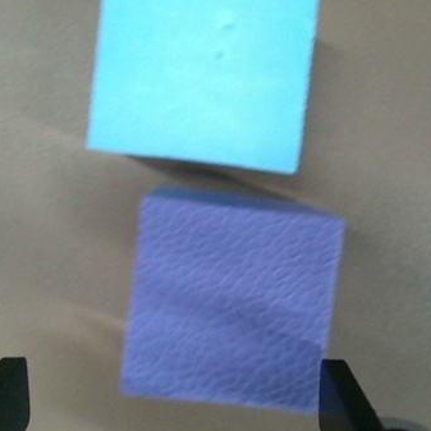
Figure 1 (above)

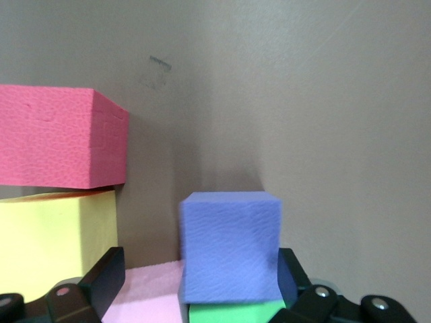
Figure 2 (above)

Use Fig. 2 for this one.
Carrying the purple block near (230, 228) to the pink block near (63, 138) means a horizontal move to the left in the frame.
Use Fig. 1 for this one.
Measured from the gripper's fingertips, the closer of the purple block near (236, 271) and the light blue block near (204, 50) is the purple block.
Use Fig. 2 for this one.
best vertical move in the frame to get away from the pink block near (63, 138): down
